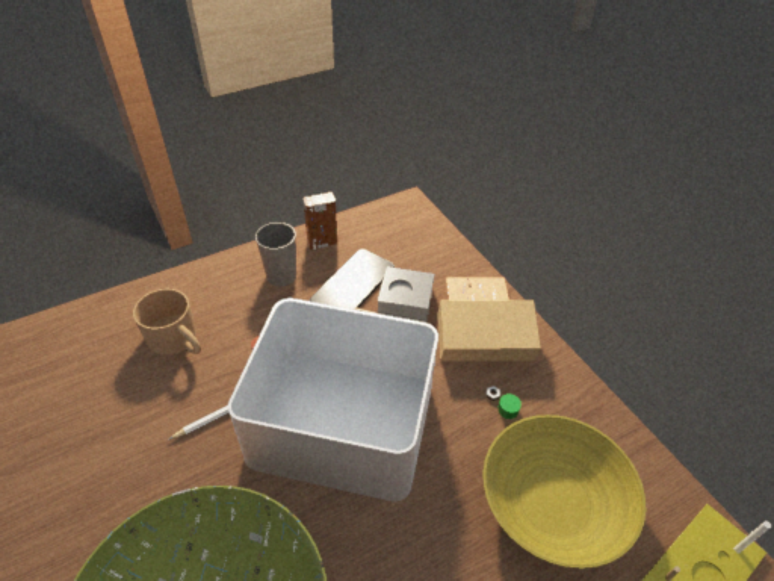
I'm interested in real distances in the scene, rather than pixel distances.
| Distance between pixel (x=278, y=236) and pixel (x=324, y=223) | 79 millimeters |
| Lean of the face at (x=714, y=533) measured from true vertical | 90 degrees |
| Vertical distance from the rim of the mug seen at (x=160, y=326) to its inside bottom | 53 millimeters |
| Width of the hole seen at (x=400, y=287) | 36 millimeters |
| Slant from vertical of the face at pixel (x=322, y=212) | 1 degree |
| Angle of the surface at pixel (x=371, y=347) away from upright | 0 degrees |
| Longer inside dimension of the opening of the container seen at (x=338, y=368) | 202 millimeters |
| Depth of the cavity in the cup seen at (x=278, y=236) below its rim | 82 millimeters |
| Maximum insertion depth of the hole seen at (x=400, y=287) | 7 millimeters |
